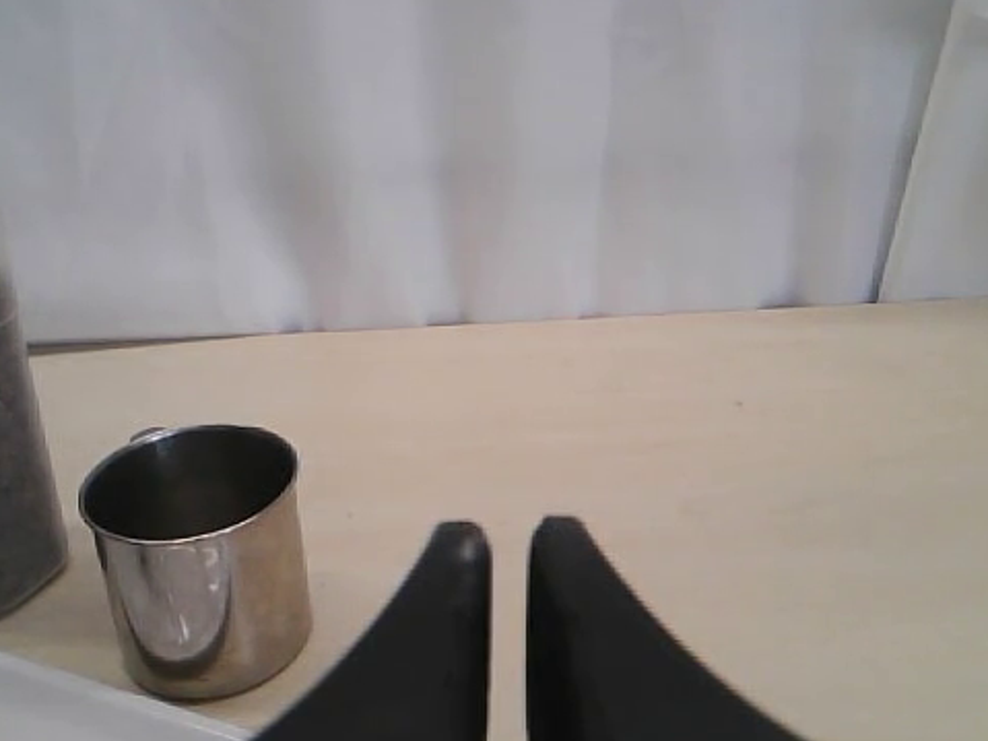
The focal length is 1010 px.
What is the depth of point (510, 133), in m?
0.668
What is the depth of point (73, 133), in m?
0.654
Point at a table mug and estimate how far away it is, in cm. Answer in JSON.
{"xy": [190, 510], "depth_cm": 44.2}
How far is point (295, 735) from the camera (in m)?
0.070
